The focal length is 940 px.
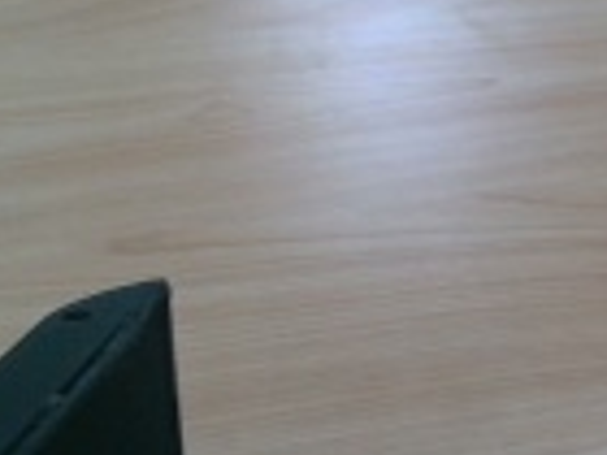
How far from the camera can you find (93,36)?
36.8cm

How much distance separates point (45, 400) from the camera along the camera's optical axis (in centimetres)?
7.5

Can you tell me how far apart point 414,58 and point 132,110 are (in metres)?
0.10

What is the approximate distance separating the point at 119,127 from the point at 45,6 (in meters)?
0.08

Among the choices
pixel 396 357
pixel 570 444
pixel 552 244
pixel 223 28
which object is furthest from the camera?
pixel 223 28

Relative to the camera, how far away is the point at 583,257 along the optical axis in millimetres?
288

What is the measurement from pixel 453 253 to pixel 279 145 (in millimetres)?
74

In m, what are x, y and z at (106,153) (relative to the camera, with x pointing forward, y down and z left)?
(0.324, -0.024, 0.063)

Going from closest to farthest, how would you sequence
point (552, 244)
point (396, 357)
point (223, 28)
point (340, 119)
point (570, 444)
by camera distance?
point (570, 444)
point (396, 357)
point (552, 244)
point (340, 119)
point (223, 28)

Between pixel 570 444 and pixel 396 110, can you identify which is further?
pixel 396 110

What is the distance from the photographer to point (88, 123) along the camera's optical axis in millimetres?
335

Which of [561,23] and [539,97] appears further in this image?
[561,23]

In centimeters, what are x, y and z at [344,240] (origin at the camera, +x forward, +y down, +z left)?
(29.5, 0.4, -1.4)

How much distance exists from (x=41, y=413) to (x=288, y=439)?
0.18 meters

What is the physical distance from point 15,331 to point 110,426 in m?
0.20

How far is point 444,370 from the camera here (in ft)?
0.85

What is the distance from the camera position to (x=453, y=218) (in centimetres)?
30.1

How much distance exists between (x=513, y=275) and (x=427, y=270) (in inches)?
1.05

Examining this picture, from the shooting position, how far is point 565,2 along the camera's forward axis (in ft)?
1.27

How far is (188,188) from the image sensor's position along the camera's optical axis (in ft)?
1.02

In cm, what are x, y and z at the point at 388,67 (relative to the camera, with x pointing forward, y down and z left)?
(35.6, -6.0, -3.3)

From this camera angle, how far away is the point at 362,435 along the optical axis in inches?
9.70

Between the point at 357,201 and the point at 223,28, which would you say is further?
the point at 223,28
